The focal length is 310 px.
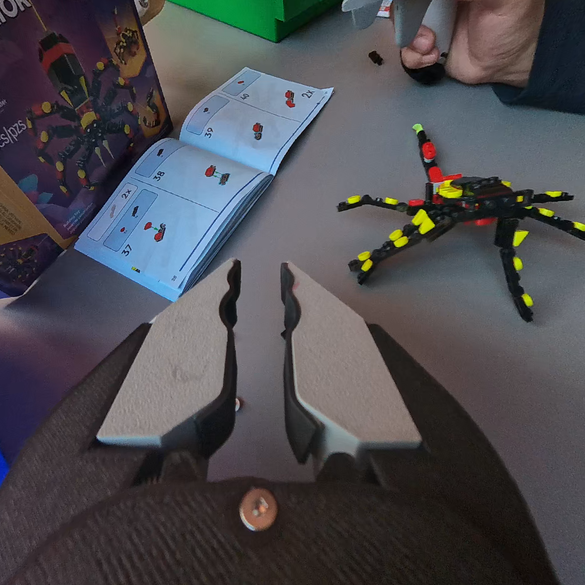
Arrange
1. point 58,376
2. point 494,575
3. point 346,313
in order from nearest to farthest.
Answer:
point 494,575 < point 346,313 < point 58,376

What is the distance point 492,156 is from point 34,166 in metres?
0.341

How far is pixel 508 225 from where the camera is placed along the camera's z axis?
185mm

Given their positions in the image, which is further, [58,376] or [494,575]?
[58,376]

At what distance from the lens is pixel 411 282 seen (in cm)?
21.8

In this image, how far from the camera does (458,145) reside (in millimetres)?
282

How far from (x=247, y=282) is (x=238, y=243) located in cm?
3.5

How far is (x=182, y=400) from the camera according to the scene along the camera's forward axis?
0.069 meters

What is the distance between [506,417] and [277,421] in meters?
0.123

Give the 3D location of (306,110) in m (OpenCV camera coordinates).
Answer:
(0.011, -0.175, 0.301)

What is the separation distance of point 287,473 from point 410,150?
0.875 ft

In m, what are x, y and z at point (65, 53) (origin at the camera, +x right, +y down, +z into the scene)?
(-0.137, -0.144, 0.174)

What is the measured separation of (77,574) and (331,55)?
1.448 feet

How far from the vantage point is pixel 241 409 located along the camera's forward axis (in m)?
0.176

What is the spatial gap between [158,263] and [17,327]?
10.4cm

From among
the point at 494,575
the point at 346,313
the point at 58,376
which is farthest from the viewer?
the point at 58,376

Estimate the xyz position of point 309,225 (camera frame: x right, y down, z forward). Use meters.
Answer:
(0.011, -0.051, 0.240)

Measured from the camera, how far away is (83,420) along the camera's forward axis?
0.063 meters

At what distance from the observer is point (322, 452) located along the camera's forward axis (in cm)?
7.2

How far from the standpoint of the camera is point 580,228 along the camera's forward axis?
8.18 inches

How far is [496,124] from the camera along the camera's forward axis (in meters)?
0.295

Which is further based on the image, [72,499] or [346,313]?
[346,313]
